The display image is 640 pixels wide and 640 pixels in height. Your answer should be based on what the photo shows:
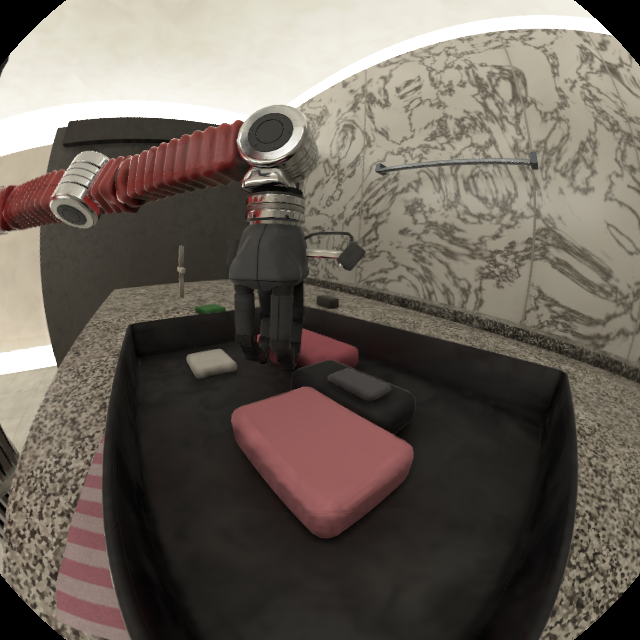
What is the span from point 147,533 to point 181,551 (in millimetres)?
22

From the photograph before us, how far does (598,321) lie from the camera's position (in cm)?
46.3

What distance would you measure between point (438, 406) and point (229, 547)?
23.5 centimetres

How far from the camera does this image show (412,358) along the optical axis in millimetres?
317

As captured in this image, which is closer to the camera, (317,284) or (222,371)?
(222,371)

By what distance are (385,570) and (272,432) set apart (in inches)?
4.36

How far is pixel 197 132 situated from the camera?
7.28 inches

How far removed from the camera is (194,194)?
1.223m

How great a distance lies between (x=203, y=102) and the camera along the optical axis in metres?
2.310

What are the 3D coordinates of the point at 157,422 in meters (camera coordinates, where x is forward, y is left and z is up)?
(0.190, 0.159, -0.100)

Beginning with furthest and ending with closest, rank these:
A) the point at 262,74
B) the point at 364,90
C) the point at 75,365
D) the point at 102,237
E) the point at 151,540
the point at 262,74 > the point at 364,90 > the point at 102,237 > the point at 75,365 > the point at 151,540

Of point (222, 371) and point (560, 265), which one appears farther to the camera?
point (560, 265)

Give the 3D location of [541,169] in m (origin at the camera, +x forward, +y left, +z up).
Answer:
(0.531, -0.836, 0.568)

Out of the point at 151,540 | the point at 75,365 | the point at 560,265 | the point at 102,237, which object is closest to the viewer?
the point at 151,540

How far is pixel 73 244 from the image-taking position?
0.820m

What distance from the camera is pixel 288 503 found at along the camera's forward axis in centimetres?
11.2

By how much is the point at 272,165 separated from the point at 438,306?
0.771 metres

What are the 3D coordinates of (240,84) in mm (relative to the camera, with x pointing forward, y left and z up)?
(2033, 1033, 3060)

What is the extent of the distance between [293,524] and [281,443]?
0.053 meters

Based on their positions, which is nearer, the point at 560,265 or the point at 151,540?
the point at 151,540

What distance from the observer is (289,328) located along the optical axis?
0.713 ft

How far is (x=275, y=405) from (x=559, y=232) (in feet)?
3.419

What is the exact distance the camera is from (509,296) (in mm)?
752
